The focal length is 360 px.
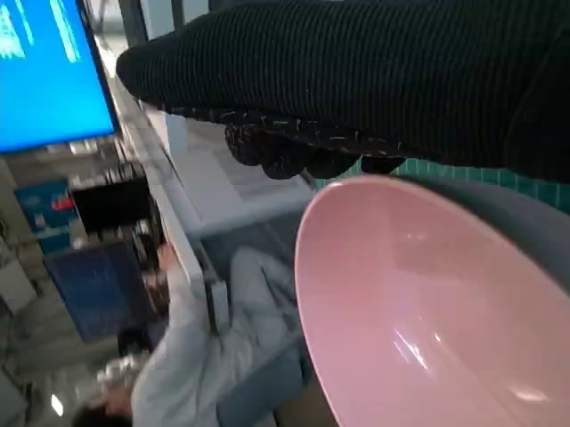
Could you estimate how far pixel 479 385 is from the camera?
0.501ft

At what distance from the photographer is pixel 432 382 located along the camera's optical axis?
6.58 inches

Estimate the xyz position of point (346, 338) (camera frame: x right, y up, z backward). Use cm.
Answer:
(3.1, -6.2, -17.4)

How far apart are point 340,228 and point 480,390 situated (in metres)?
0.095

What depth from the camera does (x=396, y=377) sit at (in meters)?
0.173

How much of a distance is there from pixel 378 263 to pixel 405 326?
0.043 metres

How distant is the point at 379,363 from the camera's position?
175 mm

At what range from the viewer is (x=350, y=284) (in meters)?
0.163

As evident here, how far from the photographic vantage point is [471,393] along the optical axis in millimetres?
155

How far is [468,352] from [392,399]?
0.138 ft

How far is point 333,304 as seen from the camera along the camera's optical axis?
168 mm

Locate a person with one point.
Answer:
(215, 356)

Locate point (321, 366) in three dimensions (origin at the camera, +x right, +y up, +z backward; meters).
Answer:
(0.018, -0.077, -0.177)

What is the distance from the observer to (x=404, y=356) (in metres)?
0.175

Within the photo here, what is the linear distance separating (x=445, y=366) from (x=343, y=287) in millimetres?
61
